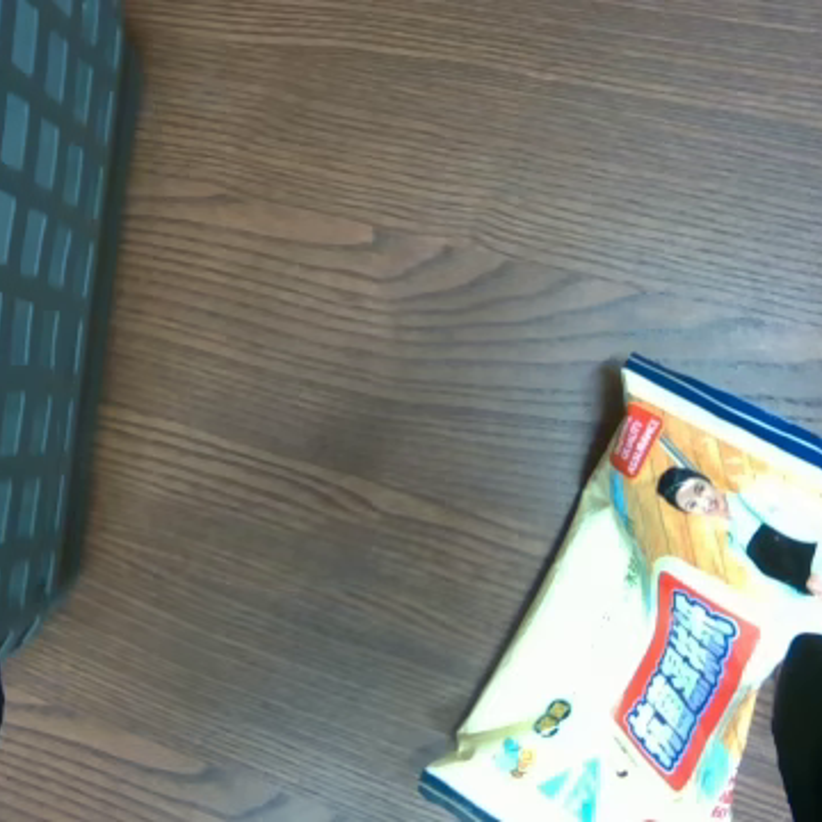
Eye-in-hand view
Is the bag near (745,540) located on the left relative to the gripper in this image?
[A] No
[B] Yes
A
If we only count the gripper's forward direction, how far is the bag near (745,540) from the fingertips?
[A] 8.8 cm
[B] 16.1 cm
B
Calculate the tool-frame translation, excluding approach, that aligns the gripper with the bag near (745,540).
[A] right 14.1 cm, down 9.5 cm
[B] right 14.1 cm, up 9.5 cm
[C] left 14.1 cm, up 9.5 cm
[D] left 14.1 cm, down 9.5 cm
A
